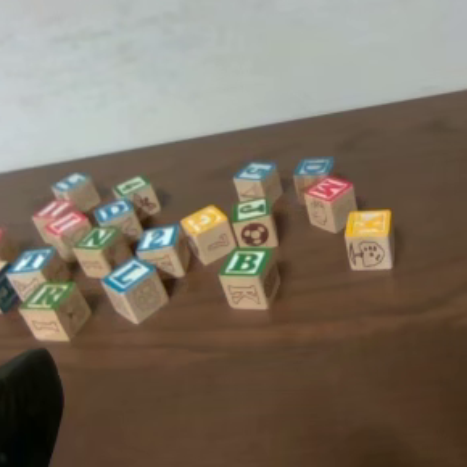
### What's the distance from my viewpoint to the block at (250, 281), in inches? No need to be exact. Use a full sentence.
The depth of the block at (250, 281) is 14 inches.

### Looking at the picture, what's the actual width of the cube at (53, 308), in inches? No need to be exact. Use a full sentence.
Side to side, the width of the cube at (53, 308) is about 2 inches.

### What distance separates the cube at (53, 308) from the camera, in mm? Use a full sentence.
The distance from the camera to the cube at (53, 308) is 355 millimeters.

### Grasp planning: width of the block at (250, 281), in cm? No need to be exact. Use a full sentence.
Width-wise, the block at (250, 281) comes in at 4 centimeters.

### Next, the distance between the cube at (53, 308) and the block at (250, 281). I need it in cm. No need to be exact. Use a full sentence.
A straight line from the cube at (53, 308) to the block at (250, 281) would be 14 centimeters long.

